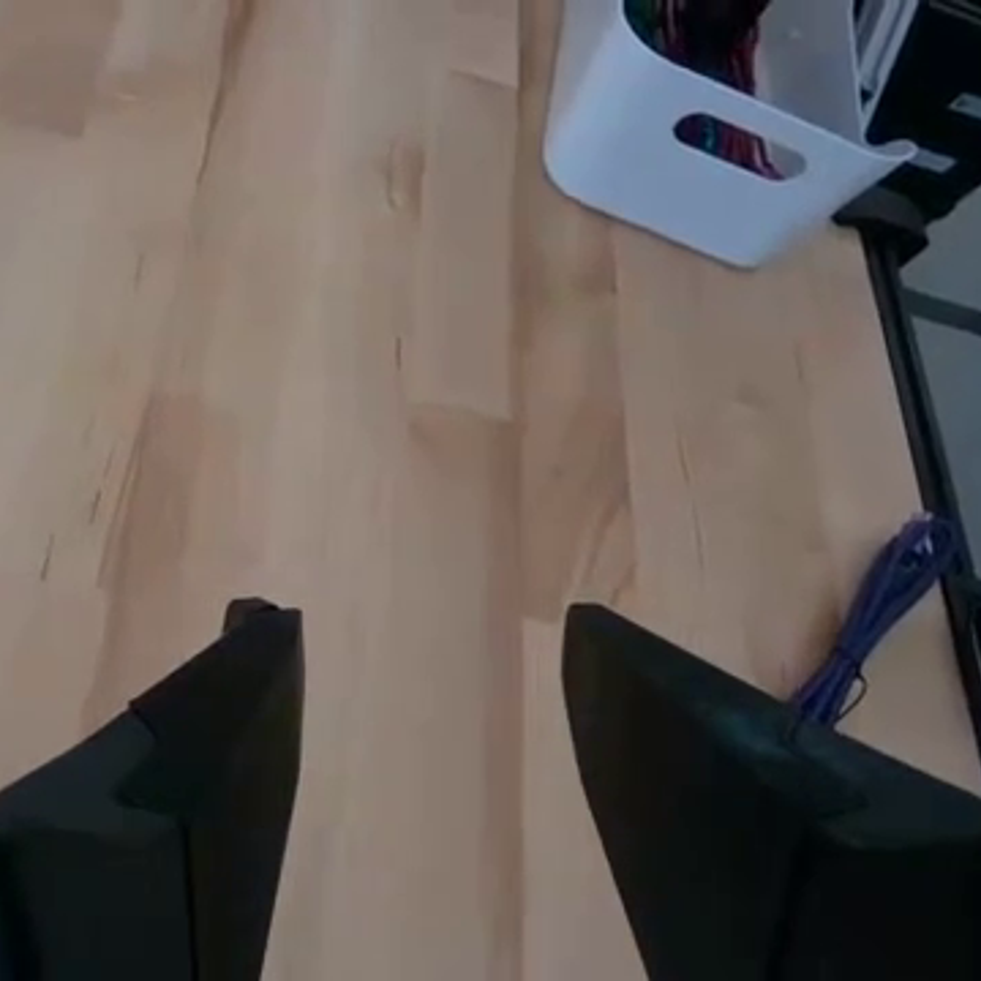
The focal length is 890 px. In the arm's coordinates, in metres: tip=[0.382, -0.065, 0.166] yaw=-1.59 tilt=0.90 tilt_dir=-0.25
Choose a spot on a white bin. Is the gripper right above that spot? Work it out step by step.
White bin: pixel (663, 186)
Spot straight below the gripper: (240, 850)
Gap right in the image: about 0.165 m
Gap up in the image: about 0.282 m
Image right, in the arm's axes = (cos(yaw), sin(yaw)) = (cos(-1.59), sin(-1.59)) = (-0.019, -1.000)
Image up, in the arm's axes = (-sin(yaw), cos(yaw)) = (1.000, -0.019)
Move = gap right * image right + gap up * image up = 0.165 * (-0.019, -1.000) + 0.282 * (1.000, -0.019) = (0.279, -0.170) m
Goal = tip + move = (0.382, -0.065) + (0.279, -0.170) = (0.661, -0.235) m
Distance to move = sqrt(0.279^2 + (-0.170)^2) = 0.327 m
Lined up (within 0.02 m)? 0.327 >= 0.02, so no
